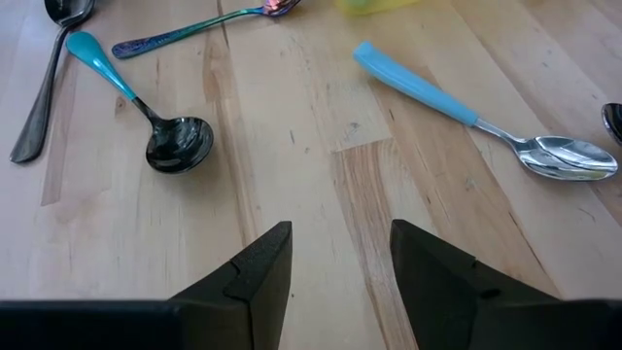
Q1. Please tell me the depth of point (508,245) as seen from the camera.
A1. ~0.157 metres

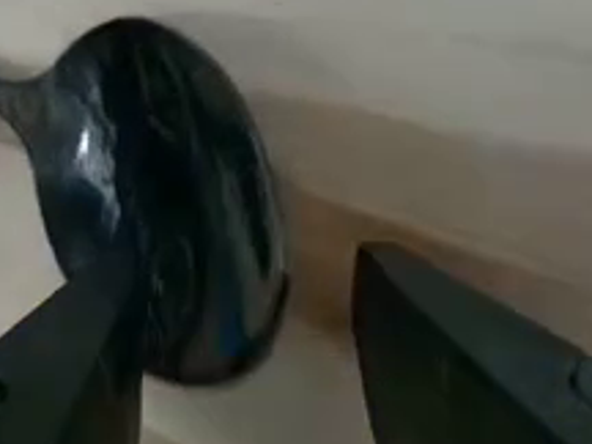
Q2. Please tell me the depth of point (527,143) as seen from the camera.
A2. ~0.106 metres

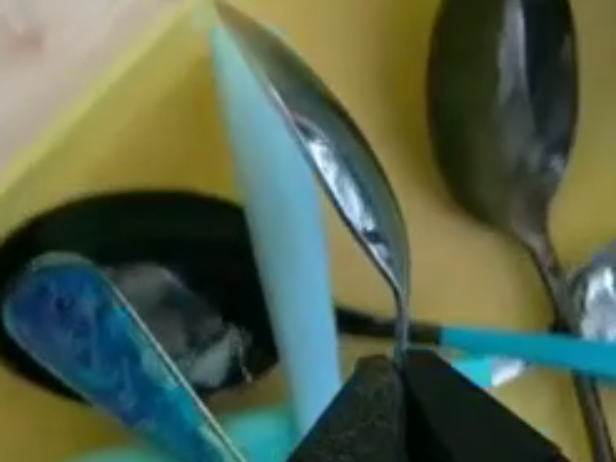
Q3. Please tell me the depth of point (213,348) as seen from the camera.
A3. ~0.148 metres

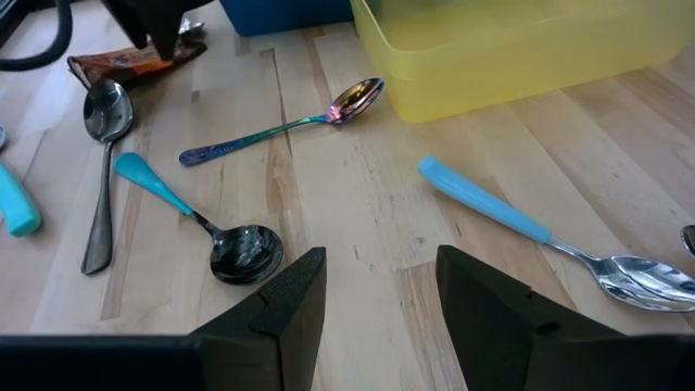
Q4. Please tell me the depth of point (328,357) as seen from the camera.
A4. ~0.180 metres

